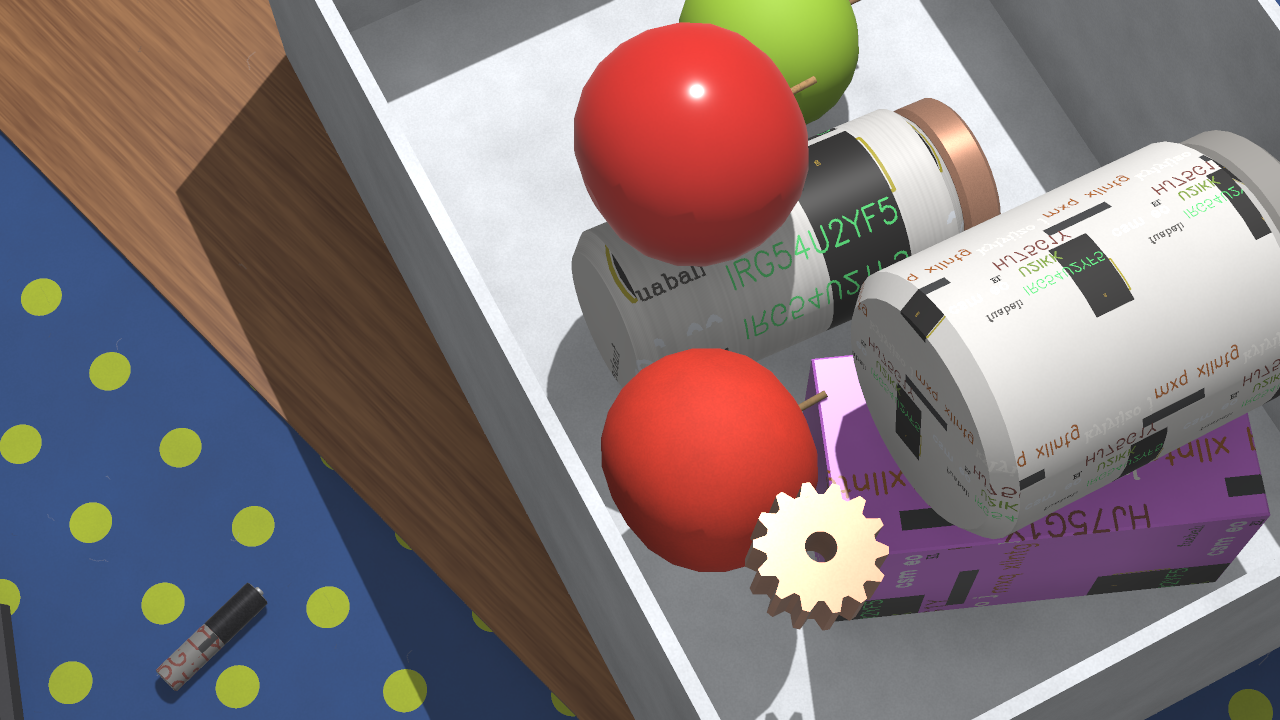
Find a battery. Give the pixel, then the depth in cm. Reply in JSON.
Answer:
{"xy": [212, 636], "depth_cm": 76.6}

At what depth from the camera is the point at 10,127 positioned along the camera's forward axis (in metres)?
0.850

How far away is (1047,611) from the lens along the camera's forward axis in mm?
770

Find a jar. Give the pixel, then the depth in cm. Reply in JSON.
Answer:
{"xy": [1078, 332], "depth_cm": 62.5}

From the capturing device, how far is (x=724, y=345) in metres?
0.750

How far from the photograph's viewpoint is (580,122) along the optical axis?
703 mm

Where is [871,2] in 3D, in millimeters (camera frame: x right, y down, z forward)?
(91, -141, 864)

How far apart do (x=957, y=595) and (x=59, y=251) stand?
0.361m

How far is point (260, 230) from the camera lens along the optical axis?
2.732 feet

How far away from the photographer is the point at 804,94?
0.795 meters

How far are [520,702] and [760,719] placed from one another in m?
0.084

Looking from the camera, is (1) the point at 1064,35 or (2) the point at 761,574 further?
(1) the point at 1064,35

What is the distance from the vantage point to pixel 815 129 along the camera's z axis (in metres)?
0.843

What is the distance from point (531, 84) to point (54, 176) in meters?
0.187

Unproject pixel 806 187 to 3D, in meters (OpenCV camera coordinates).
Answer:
(0.057, -0.060, 0.756)

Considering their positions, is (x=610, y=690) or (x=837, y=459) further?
(x=610, y=690)

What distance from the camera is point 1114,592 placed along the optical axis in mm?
772

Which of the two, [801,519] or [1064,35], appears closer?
[801,519]

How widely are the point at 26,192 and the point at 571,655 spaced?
28.0 cm
